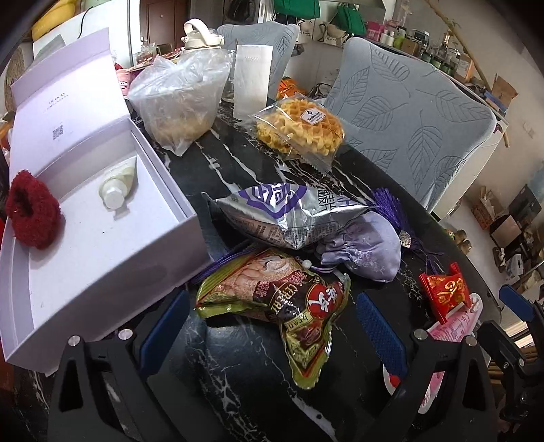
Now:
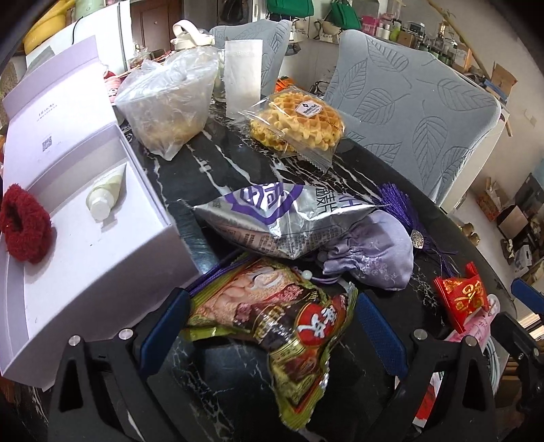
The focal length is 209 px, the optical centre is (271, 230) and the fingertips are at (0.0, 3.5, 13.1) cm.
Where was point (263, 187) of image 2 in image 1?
[272, 186]
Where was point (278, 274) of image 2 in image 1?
[286, 261]
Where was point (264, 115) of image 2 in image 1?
[270, 118]
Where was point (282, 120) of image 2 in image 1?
[288, 125]
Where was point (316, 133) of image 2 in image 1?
[318, 139]
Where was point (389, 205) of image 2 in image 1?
[380, 208]
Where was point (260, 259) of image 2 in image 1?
[268, 249]
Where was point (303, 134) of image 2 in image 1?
[306, 139]
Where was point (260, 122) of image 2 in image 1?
[267, 125]
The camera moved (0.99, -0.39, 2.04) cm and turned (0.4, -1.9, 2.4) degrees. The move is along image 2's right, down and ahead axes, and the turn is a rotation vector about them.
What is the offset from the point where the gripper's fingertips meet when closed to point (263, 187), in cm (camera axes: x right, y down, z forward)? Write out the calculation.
In image 1: (272, 186)
Lens distortion: small
Corrected for the turn = (272, 186) rotated by (-0.4, 1.9, -2.4) degrees = (277, 187)
Parallax in x = 277 - 263 = 14 px
Pixels from centre = 277 - 271 = 6 px
Depth = (focal length · move right - pixels from centre · move ahead) / parallax = (209 · 0.99 - 6 · 2.04) / 14 = (206.91 - 12.24) / 14 = 194.67 / 14 = 13.9 cm
Right of the camera = (x - centre x) · depth / focal length = (263 - 271) · 13.9 / 209 = -0.5 cm
Down from the camera = (y - centre y) · depth / focal length = (187 - 230) · 13.9 / 209 = -2.9 cm
Offset = (right, down, depth) - fingertips = (-0.5, -2.9, 13.9) - (0.0, 3.5, 13.1) = (-0.5, -6.4, 0.8) cm
Would closing now pinch that exact spot? no
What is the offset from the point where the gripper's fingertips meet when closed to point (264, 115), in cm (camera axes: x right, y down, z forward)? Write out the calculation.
In image 1: (270, 118)
Lens distortion: too large to triangulate
Depth ≈ 20.1 cm
Right of the camera ≈ -0.7 cm
Down from the camera ≈ -12.4 cm
Offset = (right, down, depth) - fingertips = (-0.7, -12.4, 20.1) - (0.0, 3.5, 13.1) = (-0.7, -15.9, 7.0) cm
Would closing now pinch that exact spot? no
